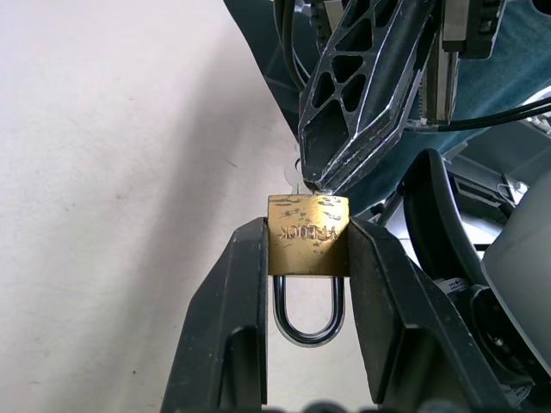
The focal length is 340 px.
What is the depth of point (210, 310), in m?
0.064
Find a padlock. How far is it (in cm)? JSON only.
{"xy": [306, 224], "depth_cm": 9.2}
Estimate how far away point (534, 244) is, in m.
0.212
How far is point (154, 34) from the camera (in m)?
0.308
